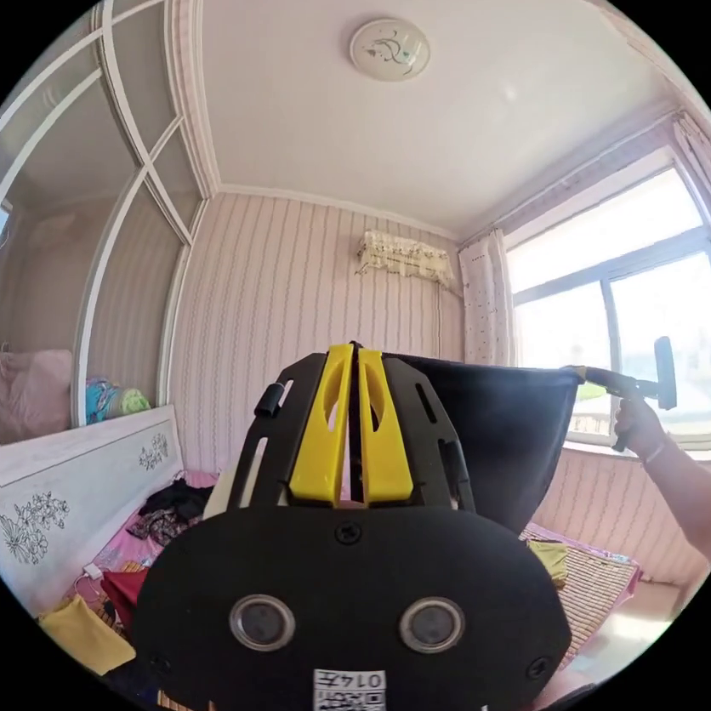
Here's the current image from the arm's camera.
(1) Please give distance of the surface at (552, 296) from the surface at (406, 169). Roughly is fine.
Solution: Roughly 1.8 meters.
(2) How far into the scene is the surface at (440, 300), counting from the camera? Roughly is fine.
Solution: Roughly 2.4 meters.
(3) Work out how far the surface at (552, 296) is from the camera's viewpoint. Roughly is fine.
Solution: Roughly 1.8 meters.
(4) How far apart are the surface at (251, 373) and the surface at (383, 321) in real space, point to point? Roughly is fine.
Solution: Roughly 1.2 meters.
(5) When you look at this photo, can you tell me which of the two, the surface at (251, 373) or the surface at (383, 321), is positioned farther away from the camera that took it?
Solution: The surface at (383, 321).
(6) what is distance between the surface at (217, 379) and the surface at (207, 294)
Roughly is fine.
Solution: Roughly 0.7 meters.
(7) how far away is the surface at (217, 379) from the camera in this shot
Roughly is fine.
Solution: Roughly 1.7 meters.
